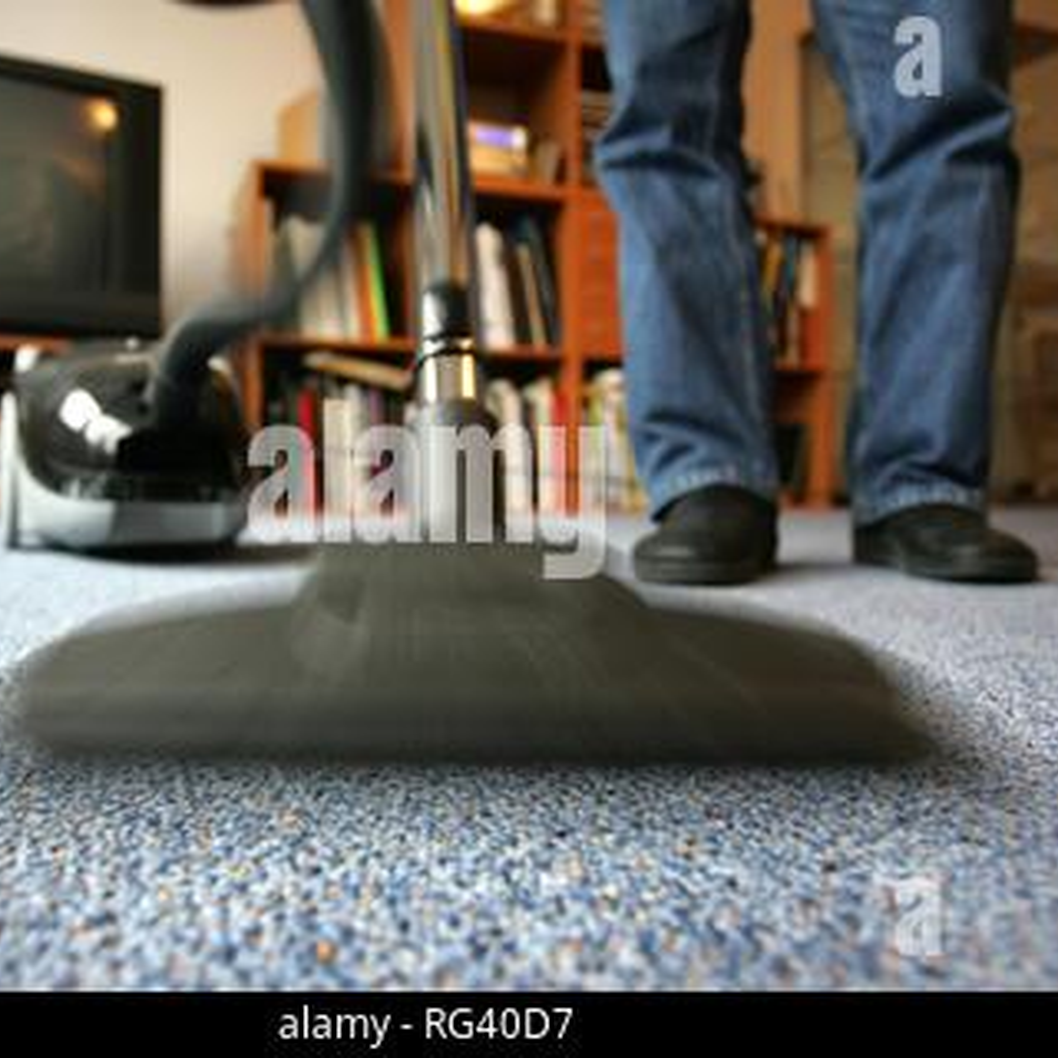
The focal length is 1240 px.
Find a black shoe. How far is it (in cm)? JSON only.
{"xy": [947, 547], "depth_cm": 117.4}
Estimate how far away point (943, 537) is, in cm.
118.3
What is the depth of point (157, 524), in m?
1.294
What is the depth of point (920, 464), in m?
1.226
